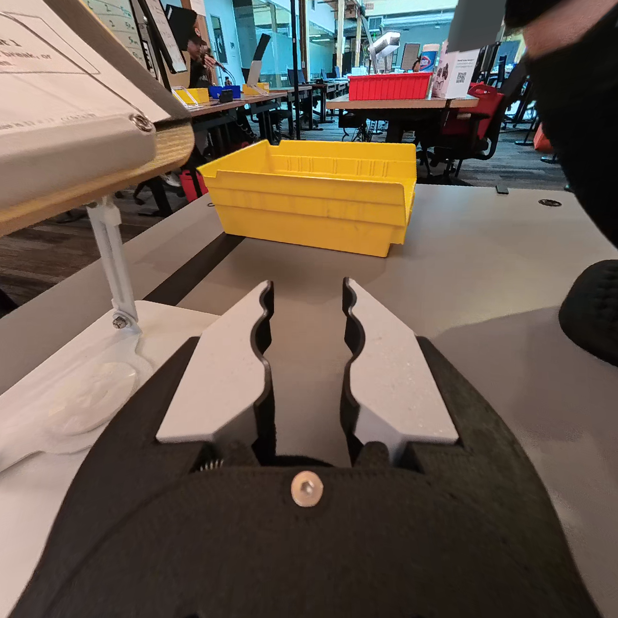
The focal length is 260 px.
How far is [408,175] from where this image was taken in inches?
17.87

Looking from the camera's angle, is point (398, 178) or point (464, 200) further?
point (464, 200)

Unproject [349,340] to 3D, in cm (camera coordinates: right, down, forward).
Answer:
(1.7, 1.3, 10.9)

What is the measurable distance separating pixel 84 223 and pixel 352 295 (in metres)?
2.992

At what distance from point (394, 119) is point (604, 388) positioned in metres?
1.686

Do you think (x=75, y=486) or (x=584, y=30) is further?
(x=584, y=30)

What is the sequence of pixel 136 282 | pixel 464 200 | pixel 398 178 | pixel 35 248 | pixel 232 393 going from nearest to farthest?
1. pixel 232 393
2. pixel 136 282
3. pixel 398 178
4. pixel 464 200
5. pixel 35 248

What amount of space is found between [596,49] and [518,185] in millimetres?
3293

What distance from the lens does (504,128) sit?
4811mm

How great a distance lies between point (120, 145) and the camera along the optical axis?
0.454 ft

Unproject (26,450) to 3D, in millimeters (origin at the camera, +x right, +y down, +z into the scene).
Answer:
(-196, 98, 180)

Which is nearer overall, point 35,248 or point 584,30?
point 584,30

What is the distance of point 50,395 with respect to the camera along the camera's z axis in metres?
0.213

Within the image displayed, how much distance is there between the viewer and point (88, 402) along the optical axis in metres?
0.202

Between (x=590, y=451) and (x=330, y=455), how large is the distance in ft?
0.578

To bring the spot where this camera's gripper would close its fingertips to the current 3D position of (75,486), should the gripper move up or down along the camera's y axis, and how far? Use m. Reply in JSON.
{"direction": "down", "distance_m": 0.052}

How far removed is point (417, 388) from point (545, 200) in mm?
639

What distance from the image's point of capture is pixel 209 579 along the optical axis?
39 mm

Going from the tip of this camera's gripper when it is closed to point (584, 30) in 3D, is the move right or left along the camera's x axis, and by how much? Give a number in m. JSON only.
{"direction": "right", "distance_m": 0.168}

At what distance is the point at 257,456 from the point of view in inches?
7.07

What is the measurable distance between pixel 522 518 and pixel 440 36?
23.907ft

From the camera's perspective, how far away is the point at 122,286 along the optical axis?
0.224 metres

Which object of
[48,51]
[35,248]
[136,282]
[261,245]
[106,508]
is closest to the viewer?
[106,508]

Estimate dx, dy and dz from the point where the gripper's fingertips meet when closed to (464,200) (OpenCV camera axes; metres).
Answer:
(0.306, -0.198, 0.359)

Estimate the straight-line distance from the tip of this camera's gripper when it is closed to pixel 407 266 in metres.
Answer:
0.239

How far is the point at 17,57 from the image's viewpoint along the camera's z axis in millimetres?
135

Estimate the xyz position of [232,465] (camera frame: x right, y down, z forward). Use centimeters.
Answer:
(-1.6, 3.4, 5.6)
